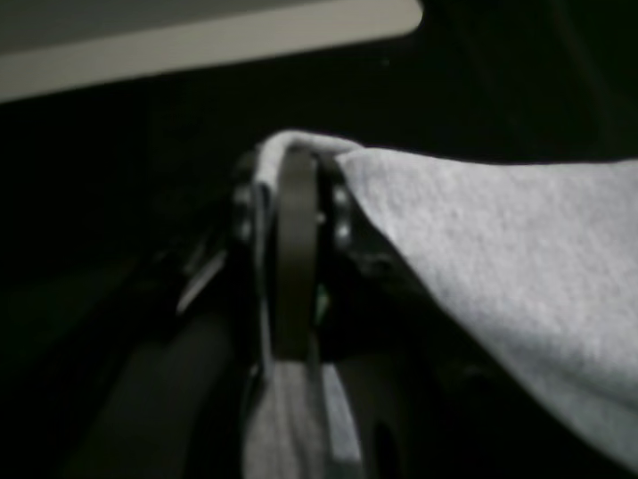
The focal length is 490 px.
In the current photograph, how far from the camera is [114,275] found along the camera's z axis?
0.291m

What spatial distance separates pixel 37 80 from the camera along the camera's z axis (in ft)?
1.242

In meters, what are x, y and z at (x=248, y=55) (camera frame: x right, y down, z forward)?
(-0.059, -0.150, 0.388)

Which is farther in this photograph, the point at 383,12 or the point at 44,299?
the point at 383,12

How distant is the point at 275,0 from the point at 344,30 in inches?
2.64

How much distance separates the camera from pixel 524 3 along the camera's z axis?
0.413m

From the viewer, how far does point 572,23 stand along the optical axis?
39.8 centimetres

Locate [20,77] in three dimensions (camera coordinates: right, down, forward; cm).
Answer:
(-24.9, -13.5, 38.1)

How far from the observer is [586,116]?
1.147ft

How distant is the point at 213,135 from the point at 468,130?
0.181 metres

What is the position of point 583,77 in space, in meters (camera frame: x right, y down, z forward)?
(0.195, -0.121, 0.369)

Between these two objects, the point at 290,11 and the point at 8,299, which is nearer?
the point at 8,299

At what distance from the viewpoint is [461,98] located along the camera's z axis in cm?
36.1

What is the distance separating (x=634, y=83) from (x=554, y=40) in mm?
67

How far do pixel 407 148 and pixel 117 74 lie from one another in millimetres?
241

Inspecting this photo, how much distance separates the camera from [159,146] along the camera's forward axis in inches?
13.54

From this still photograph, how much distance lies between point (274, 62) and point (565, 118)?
218 millimetres

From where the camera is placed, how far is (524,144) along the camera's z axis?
338mm

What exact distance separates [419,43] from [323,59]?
78 mm

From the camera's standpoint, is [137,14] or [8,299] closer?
[8,299]

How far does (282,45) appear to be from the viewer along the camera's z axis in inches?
15.49
